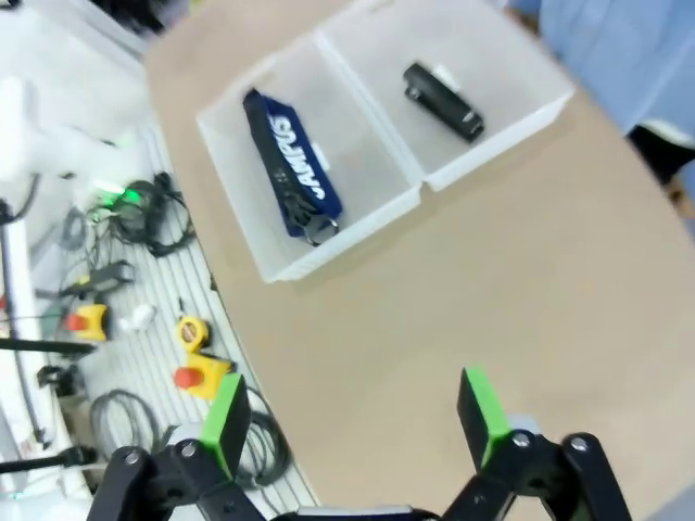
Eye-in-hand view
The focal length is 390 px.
Q: How much distance separates the camera from the spot at (434, 471) (inches)? Reply in plain English.
A: The distance from the camera to the spot at (434, 471) is 16.7 inches.
Q: Is the spot at (111, 280) nearer than 50 inches to the camera or not? Return a boolean.
A: true
Q: Determine whether the spot at (124, 195) is positioned at a distance of less than 50 inches from the camera. Return a boolean.
A: true
Q: What's the distance from my viewpoint to the spot at (565, 149) (inches)? Reply in plain English.
A: Measured from the camera, the spot at (565, 149) is 16.9 inches away.
